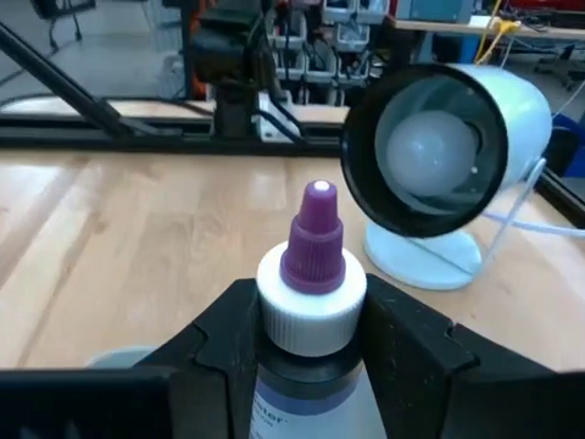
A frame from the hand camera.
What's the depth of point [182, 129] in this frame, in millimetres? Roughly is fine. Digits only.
487
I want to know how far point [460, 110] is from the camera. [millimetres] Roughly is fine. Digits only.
261
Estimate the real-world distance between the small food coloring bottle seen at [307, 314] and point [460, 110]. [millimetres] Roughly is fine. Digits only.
220
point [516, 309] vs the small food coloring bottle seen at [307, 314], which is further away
point [516, 309]
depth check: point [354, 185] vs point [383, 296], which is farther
point [354, 185]
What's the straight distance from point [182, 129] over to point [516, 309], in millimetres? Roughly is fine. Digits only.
400
